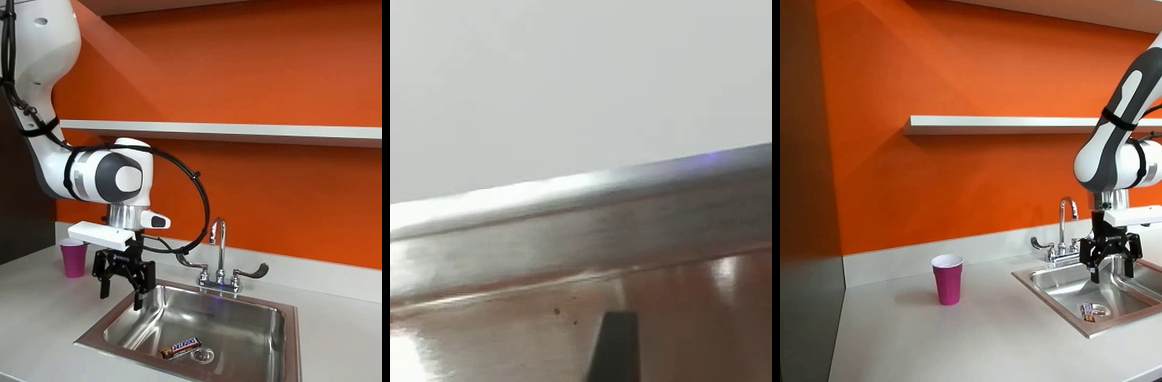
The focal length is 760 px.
Input: How far off is pixel x=533, y=243 from whoever took this picture?
A) 123 cm B) 57 cm C) 12 cm D) 26 cm
Output: D) 26 cm
Input: how much behind pixel x=454, y=162 is pixel x=714, y=332
A) 42 cm B) 20 cm C) 4 cm D) 9 cm
Output: D) 9 cm
Input: What's the range from the camera to pixel x=699, y=72?
A) 54 cm B) 25 cm C) 37 cm D) 17 cm
Output: B) 25 cm
Input: How far from the camera would you say pixel x=544, y=38 is?
A) 26 cm B) 13 cm
Output: A) 26 cm
Input: How much distance separates the camera from pixel x=576, y=106?
A) 26 cm B) 13 cm
Output: A) 26 cm
Input: How far does the camera sit from pixel x=566, y=149?
A) 17 cm B) 26 cm C) 40 cm
Output: B) 26 cm
Input: Distance, pixel x=533, y=243 to pixel x=566, y=149?
A) 3 cm B) 2 cm C) 5 cm
Output: A) 3 cm
